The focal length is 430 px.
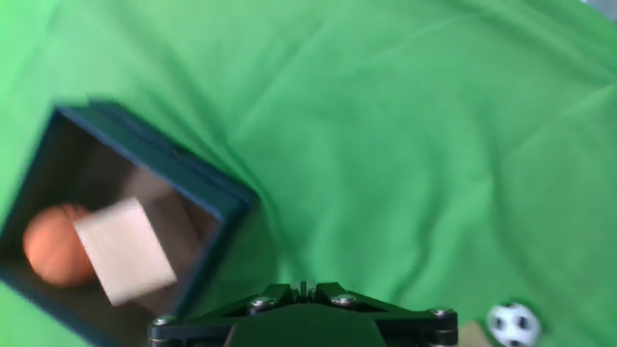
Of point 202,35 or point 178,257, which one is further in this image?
point 202,35

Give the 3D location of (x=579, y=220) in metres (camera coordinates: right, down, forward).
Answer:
(0.214, 0.040, 0.348)

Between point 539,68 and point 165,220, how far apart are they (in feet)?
1.027

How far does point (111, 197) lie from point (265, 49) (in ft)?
0.622

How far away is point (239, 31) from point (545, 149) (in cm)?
26.3

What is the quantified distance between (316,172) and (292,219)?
0.153ft

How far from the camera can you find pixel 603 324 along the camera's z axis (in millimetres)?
356

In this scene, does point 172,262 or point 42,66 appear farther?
point 42,66

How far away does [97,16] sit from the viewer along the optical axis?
37.2 centimetres

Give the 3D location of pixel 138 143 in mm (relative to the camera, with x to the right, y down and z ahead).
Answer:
(-132, -20, 332)

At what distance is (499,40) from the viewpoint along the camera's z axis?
0.337 metres

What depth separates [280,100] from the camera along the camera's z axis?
36.4 cm

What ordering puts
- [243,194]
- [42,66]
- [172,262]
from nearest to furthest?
[172,262] → [243,194] → [42,66]

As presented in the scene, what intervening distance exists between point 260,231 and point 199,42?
169 mm

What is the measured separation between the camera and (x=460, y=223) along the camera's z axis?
1.179 feet

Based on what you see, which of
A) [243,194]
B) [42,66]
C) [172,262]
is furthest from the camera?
[42,66]

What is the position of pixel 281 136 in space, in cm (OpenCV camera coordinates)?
(-2.6, -2.8, 36.8)

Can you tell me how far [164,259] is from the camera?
32.5 centimetres

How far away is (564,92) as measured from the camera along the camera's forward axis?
336 millimetres

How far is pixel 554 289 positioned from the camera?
14.07 inches

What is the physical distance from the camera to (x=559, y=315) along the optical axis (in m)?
0.359

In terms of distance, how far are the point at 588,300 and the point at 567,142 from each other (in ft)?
0.430

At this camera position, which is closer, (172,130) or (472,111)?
(472,111)
